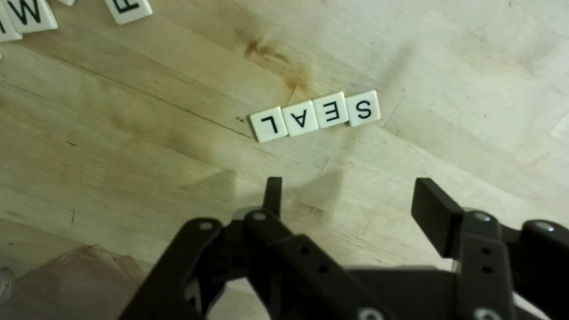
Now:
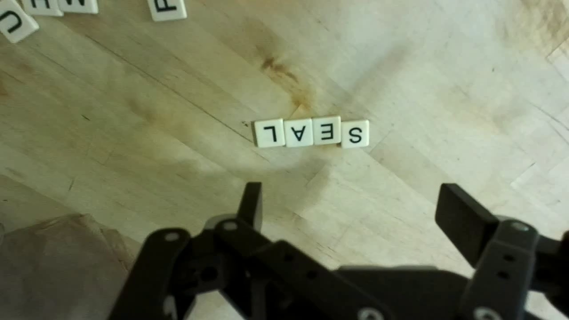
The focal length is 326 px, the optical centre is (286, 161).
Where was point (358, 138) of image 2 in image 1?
[367, 112]
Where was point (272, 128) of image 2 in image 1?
[270, 118]
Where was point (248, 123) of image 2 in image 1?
[243, 118]
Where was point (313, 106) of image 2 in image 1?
[310, 85]
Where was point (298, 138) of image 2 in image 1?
[301, 125]
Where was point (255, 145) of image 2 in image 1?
[255, 140]
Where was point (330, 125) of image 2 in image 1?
[333, 104]
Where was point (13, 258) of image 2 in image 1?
[32, 302]
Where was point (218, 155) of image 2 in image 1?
[218, 159]
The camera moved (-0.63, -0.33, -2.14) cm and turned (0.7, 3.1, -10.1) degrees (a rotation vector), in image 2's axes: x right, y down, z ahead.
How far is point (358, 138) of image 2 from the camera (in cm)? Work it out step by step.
In image 1: (367, 112)
Lens distortion: small
Without the rotation = (367, 112) rotated by (-0.7, -3.1, 10.1) degrees = (355, 130)
Shift in y = 130 - 138 = -8 px, too small to triangulate
Depth ≈ 21.9 cm
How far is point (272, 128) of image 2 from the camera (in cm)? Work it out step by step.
In image 1: (270, 118)
Lens distortion: small
Without the rotation = (270, 118) rotated by (-0.7, -3.1, 10.1) degrees = (260, 118)
Shift in x = 260 - 272 = -12 px
Pixels from centre = 260 - 286 = -26 px
Depth = (focal length · move right - pixels from centre · move ahead) / shift = (326 · (-0.63) - (-26) · (-2.14)) / (-12) = (-205.38 - 55.64) / (-12) = -261.02 / (-12) = 21.8 cm
